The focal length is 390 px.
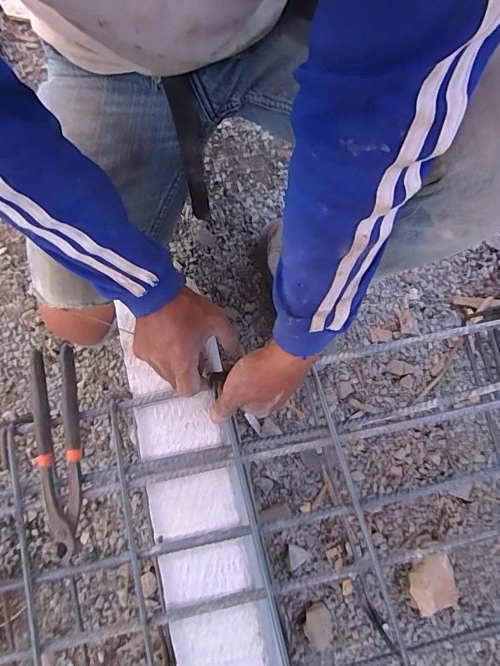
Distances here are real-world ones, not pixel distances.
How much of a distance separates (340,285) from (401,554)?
0.53m

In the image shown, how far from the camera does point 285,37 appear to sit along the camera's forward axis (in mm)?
337

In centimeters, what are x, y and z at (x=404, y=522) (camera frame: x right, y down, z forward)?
(24.7, 30.3, 62.6)

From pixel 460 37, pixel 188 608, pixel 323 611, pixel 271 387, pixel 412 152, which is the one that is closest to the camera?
pixel 460 37

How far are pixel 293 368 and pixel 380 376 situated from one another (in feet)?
1.12

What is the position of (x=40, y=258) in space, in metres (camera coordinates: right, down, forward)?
(-0.253, -0.090, 0.471)

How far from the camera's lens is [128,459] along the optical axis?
64.2 cm

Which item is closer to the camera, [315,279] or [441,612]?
[315,279]

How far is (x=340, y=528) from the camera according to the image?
63.0cm

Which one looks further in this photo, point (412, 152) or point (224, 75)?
point (224, 75)

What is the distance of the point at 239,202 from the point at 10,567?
711mm

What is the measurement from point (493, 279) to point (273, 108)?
52.3cm

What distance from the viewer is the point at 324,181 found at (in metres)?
0.25

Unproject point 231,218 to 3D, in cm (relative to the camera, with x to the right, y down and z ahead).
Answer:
(-3.3, -20.8, 70.6)

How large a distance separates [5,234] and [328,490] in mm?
718

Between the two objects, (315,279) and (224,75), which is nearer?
(315,279)

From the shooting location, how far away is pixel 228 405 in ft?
1.32

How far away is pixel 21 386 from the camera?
663 mm

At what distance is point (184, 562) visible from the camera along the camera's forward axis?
432 mm

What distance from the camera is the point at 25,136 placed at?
286 millimetres

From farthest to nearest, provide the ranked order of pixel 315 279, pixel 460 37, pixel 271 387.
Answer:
pixel 271 387 → pixel 315 279 → pixel 460 37

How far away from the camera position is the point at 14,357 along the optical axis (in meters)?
0.67

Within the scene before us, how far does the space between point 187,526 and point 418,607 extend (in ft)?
1.36
